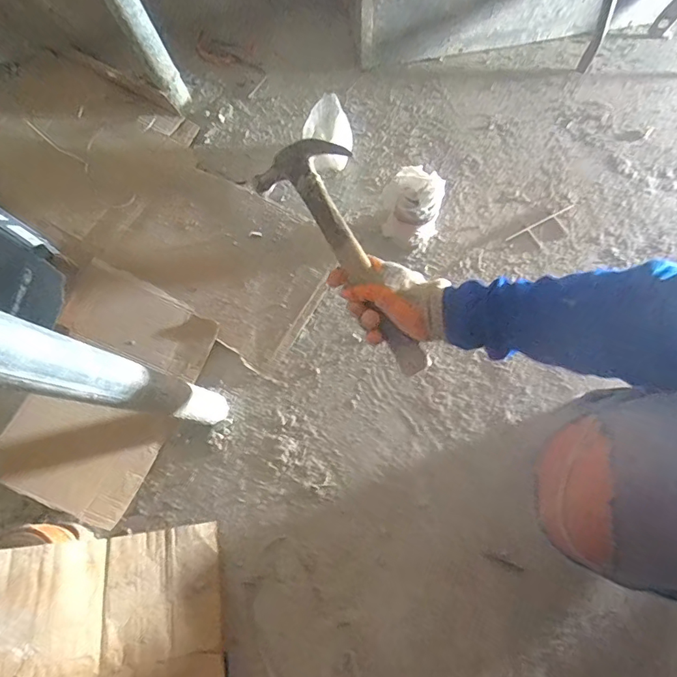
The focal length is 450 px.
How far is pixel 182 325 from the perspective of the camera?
0.706m

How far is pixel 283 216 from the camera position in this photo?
2.517 feet

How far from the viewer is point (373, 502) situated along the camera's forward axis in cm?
65.4

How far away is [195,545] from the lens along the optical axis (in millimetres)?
631

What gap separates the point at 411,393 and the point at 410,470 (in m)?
0.109

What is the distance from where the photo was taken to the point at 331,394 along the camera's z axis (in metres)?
0.696

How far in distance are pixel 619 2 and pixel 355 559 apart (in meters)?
1.036

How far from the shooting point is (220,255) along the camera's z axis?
759 millimetres

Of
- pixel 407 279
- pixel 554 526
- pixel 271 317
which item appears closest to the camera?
pixel 554 526

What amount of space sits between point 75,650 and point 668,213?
104.2cm

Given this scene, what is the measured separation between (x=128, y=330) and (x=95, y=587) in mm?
345

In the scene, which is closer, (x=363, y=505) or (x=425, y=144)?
(x=363, y=505)

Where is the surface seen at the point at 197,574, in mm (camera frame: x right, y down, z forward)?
(-188, 314, 620)

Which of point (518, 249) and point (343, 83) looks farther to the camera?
point (343, 83)

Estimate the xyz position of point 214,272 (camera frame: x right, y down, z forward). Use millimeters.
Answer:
(-207, -112, 751)

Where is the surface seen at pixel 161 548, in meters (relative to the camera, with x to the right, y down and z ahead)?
(-0.238, 0.280, 0.618)

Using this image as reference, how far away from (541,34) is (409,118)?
296 mm

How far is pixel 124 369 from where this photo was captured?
41.9cm

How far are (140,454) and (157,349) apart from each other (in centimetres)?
15.6

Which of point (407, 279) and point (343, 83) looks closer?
point (407, 279)

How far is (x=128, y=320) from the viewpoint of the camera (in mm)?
700

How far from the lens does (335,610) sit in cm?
61.8

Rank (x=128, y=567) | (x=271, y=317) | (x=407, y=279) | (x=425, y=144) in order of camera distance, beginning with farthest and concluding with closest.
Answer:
(x=425, y=144) > (x=271, y=317) > (x=128, y=567) > (x=407, y=279)
